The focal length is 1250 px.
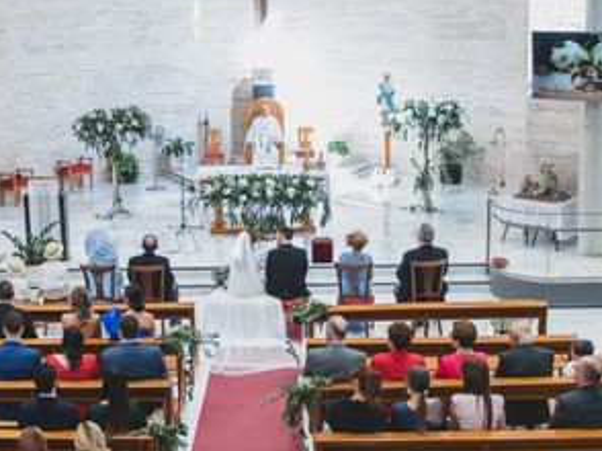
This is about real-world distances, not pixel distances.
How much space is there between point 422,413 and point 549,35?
9474 millimetres

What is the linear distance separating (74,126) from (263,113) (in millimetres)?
3247

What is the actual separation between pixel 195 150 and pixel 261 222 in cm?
653

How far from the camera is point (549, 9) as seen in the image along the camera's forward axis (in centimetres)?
1912

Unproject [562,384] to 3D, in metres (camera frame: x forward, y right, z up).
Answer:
(9.52, 1.97, -1.20)

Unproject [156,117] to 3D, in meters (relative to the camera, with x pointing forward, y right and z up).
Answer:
(22.55, -2.61, 1.94)

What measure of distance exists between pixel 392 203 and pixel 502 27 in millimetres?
3433

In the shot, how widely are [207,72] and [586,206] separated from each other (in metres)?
7.98

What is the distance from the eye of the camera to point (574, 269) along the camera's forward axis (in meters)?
16.8

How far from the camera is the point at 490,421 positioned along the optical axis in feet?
28.6

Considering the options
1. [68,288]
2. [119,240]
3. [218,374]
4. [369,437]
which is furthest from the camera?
[119,240]

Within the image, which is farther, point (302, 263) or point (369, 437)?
point (302, 263)

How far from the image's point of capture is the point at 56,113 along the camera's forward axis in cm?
2166

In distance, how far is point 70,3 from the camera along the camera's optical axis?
2160 centimetres

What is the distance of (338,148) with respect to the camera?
2242 centimetres

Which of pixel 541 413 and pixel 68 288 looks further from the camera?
pixel 68 288

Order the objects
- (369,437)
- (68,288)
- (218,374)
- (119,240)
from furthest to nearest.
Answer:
(119,240), (68,288), (218,374), (369,437)

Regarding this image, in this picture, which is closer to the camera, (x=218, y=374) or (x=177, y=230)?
(x=218, y=374)

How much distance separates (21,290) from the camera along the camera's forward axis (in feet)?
48.5

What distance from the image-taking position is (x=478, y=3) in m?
21.2

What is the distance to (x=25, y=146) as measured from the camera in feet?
70.3

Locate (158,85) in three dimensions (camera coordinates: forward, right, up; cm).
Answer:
(2250, -257, 253)

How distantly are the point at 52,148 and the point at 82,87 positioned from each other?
122 cm
